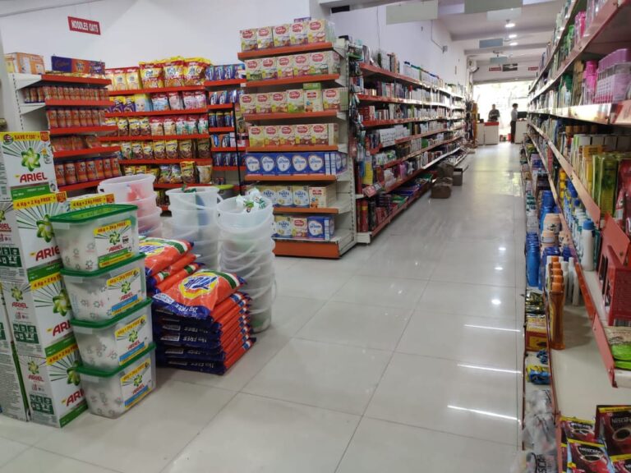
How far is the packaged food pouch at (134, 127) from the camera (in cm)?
755.5
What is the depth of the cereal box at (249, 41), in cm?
492.6
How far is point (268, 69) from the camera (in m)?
4.88
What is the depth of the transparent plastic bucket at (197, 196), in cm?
327.3
